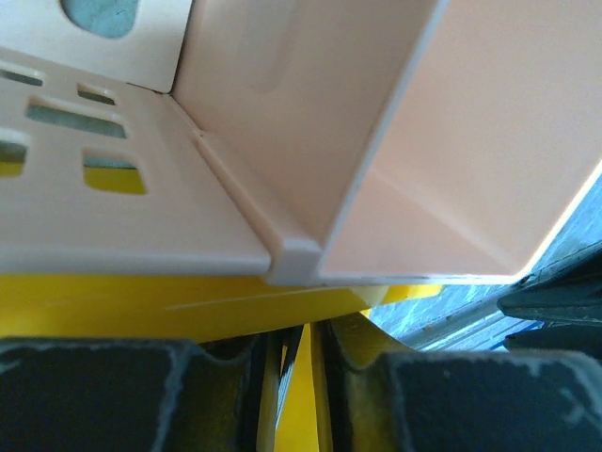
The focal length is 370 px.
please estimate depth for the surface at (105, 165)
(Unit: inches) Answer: 2.2 inches
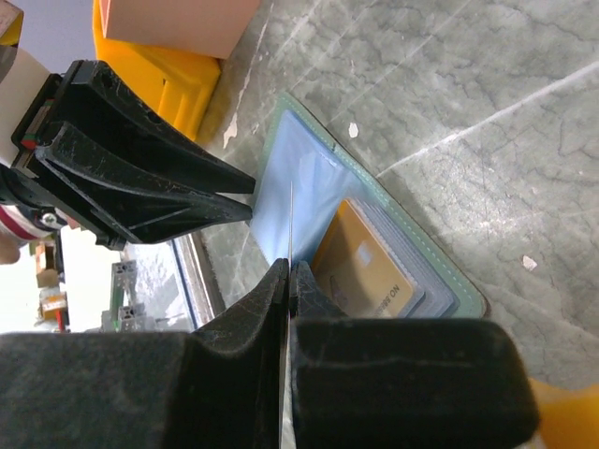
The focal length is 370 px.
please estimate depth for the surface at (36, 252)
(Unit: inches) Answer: 109.7 inches
